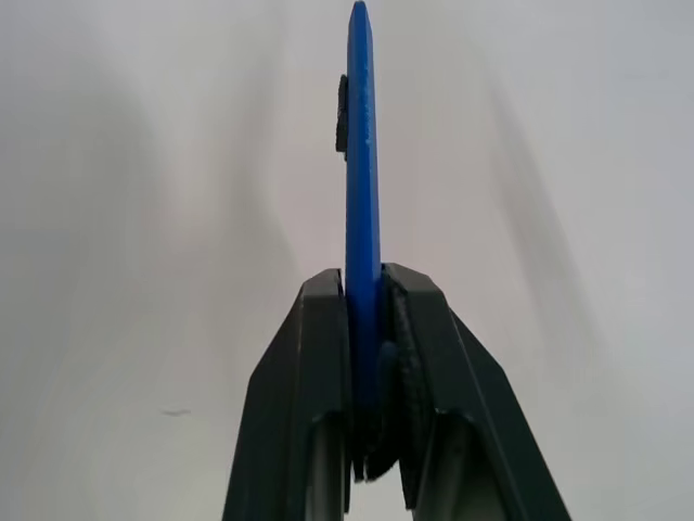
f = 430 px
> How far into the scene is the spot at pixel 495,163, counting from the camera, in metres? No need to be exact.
0.19 m.
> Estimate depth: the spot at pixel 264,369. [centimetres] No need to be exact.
6 cm.
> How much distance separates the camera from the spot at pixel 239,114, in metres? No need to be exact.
0.18 m.
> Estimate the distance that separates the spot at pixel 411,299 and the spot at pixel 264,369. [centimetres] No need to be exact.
3 cm.
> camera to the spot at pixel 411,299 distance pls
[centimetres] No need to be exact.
7 cm.
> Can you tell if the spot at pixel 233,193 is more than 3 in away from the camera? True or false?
True.
